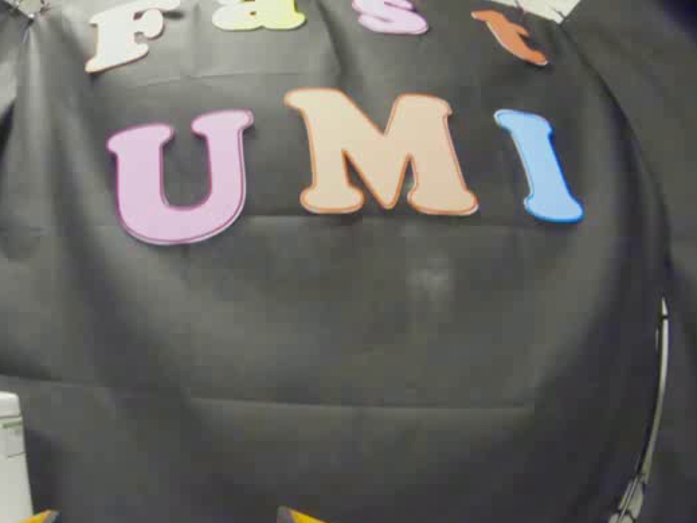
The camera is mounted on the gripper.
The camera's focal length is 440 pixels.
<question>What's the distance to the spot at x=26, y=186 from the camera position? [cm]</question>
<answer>about 77.0 cm</answer>
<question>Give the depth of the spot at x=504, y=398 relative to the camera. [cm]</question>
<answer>about 72.1 cm</answer>
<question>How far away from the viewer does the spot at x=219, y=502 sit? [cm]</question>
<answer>about 63.7 cm</answer>
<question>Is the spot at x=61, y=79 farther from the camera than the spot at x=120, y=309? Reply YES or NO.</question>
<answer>YES</answer>
